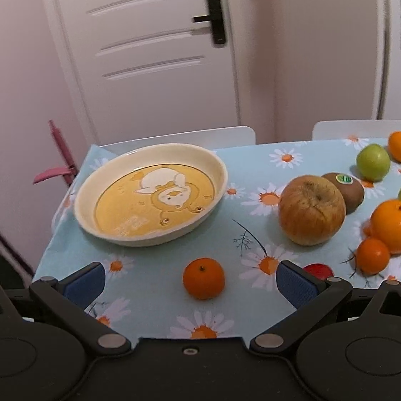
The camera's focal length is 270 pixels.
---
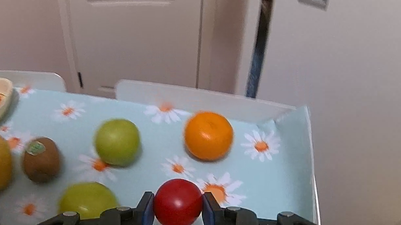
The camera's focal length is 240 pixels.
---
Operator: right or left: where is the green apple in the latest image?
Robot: left
